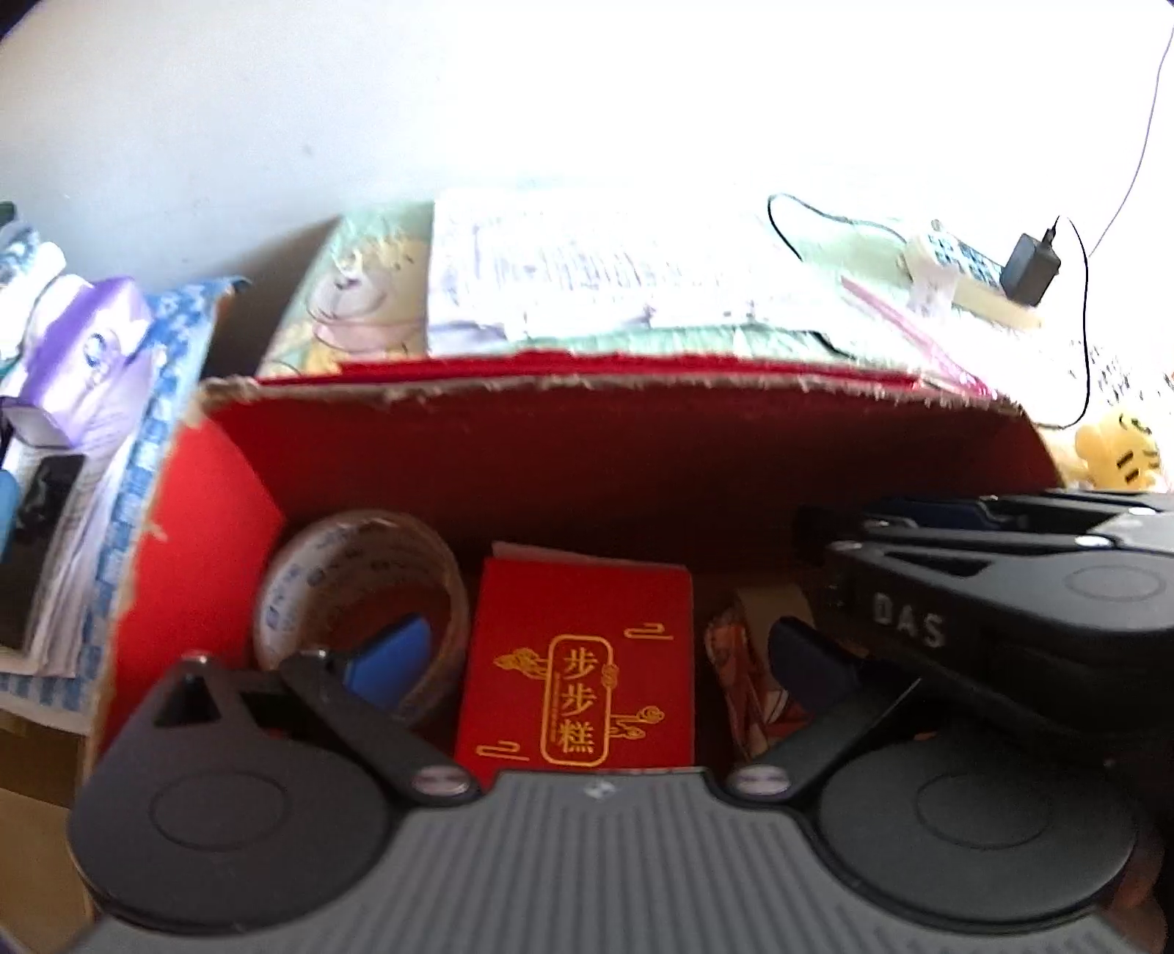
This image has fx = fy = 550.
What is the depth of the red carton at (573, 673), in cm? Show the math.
Actual span ≈ 7.9 cm
Endpoints: (467, 671), (693, 676)
Apparent span = √((693 − 467)² + (676 − 671)²) = 226 px
Distance from the camera = focal length × actual span ÷ apparent span = 550 × 7.9 ÷ 226 = 19.2 cm
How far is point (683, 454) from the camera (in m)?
0.176
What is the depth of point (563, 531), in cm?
21.0
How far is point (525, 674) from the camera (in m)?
0.181
